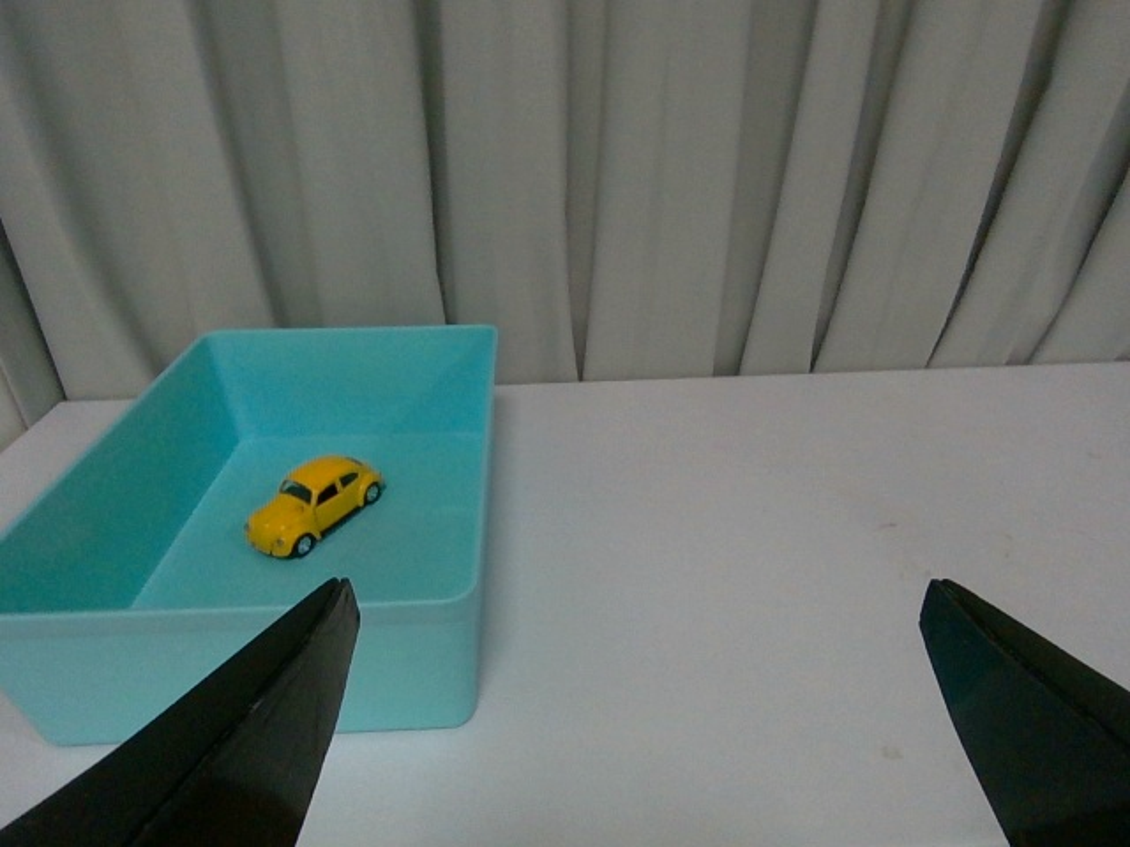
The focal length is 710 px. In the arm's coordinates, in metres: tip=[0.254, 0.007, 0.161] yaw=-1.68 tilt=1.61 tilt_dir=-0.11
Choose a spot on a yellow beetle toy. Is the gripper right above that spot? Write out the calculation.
Yellow beetle toy: pixel (313, 503)
Spot straight below the gripper: below the picture
Offset right in the picture ≈ -0.167 m
Offset up in the picture ≈ 0.304 m
Picture right, in the arm's axes = (cos(yaw), sin(yaw)) = (cos(-1.68), sin(-1.68)) = (-0.109, -0.994)
Picture up, in the arm's axes = (-sin(yaw), cos(yaw)) = (0.994, -0.109)
Move = offset right × picture right + offset up × picture up = -0.167 × (-0.109, -0.994) + 0.304 × (0.994, -0.109) = (0.320, 0.133) m
Goal = tip + move = (0.254, 0.007) + (0.320, 0.133) = (0.574, 0.140) m
Length of the move = √(0.320² + 0.133²) = 0.347 m
Lined up (within 0.02 m)? 0.347 ≥ 0.02, so no
